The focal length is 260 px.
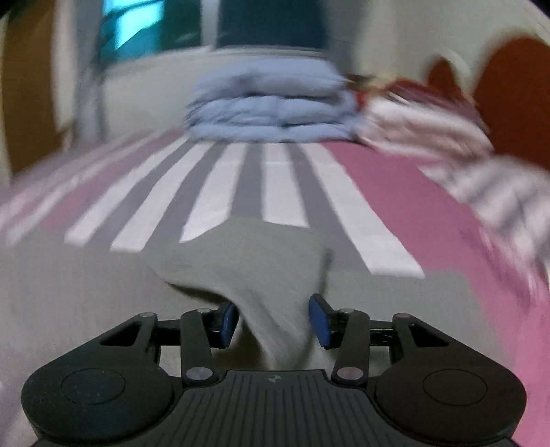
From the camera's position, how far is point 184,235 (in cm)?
29.4

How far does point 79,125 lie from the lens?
3.972ft

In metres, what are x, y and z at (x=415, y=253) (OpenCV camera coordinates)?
(0.172, 0.023, 0.284)

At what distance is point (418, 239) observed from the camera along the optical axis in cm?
31.3

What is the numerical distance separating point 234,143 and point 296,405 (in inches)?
27.16

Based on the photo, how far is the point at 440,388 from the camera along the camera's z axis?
0.142 feet

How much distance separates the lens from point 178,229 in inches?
12.02

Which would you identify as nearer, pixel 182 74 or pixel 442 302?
pixel 442 302

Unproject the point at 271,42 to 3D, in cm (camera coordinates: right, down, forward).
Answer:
(-3.1, -123.9, 131.4)

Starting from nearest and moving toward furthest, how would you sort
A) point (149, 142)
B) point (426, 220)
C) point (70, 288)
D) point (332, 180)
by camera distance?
point (70, 288) → point (426, 220) → point (332, 180) → point (149, 142)

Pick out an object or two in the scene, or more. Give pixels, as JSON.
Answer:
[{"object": "pants", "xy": [271, 275]}]

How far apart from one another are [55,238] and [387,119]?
0.833 m

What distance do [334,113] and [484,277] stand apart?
64.1 cm

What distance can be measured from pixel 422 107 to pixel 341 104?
0.267 m

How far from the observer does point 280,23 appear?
1.248 metres

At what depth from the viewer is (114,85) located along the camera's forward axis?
1.242 m

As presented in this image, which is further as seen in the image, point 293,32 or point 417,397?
point 293,32

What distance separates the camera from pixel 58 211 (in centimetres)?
34.0
